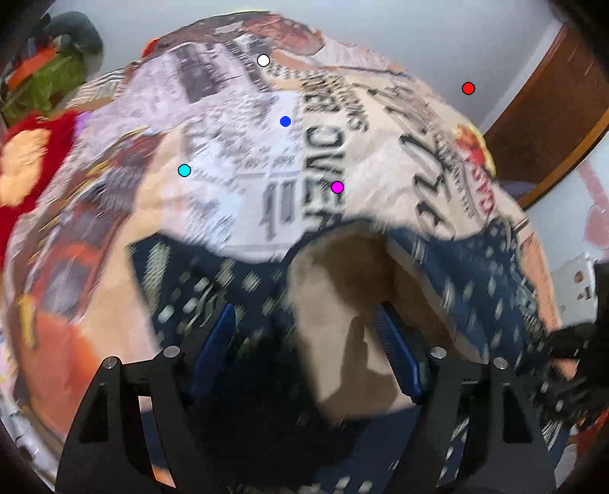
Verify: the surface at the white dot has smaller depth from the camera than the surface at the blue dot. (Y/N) N
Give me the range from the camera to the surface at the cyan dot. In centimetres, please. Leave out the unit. 21.7
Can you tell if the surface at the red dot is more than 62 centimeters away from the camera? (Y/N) Y
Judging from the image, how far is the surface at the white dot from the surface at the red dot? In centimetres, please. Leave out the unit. 187.1
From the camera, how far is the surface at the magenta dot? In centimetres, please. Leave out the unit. 23.5
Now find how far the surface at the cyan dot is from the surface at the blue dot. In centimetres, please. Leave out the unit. 12.3
